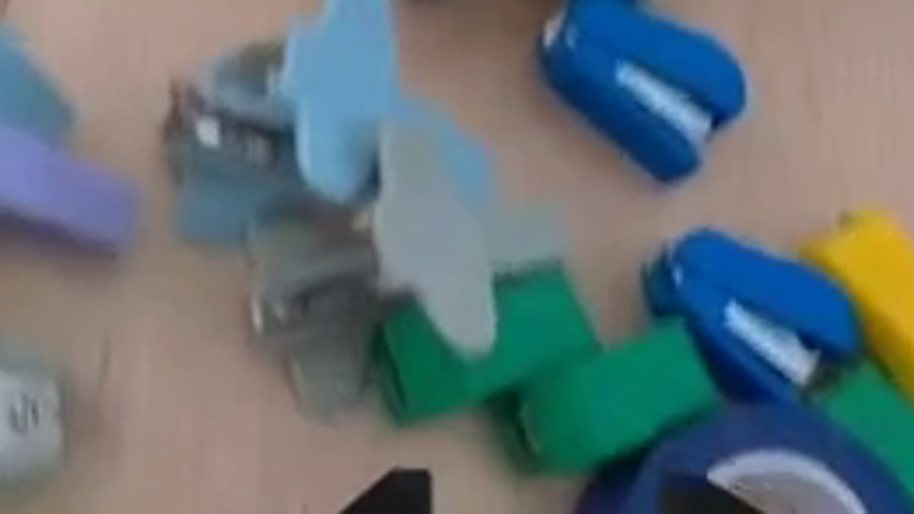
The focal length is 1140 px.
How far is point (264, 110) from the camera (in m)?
0.184
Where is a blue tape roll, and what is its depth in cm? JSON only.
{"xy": [779, 456], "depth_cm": 19.7}
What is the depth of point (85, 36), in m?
0.202
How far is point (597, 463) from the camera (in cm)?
21.0
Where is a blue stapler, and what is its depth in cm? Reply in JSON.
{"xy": [639, 71], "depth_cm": 21.5}
